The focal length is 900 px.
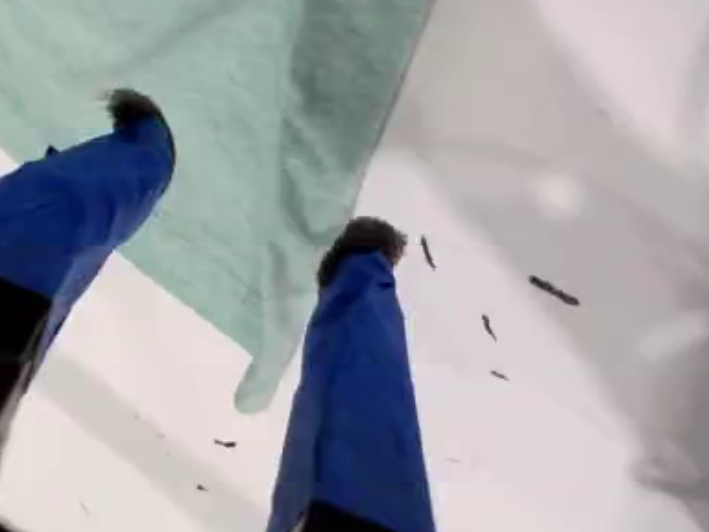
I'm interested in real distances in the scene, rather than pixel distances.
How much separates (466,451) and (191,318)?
11.5 cm

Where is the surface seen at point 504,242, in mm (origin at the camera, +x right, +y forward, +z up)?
(44, 267, 7)

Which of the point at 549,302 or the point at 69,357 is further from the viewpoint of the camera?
the point at 69,357

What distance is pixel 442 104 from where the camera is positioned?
0.859ft

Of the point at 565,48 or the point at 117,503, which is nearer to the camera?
the point at 565,48

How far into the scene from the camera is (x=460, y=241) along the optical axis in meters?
0.274

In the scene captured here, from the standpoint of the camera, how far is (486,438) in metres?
0.294

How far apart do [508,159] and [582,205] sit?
0.024m

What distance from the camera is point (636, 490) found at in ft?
0.904

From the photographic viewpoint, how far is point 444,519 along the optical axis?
31.5cm

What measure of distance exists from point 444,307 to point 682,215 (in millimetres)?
77

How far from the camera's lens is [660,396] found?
261mm

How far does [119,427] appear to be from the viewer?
38.5cm

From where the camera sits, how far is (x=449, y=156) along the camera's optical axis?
26.7 cm

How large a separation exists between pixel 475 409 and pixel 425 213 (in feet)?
0.219

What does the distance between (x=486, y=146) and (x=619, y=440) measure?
96 mm

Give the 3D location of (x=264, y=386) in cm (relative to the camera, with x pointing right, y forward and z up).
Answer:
(-3.3, 33.2, -4.5)

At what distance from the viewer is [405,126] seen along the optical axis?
26.6 centimetres

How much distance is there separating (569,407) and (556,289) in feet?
0.127

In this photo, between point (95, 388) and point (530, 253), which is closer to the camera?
point (530, 253)

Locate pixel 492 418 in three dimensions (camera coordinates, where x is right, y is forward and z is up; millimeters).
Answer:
(44, 291, -49)
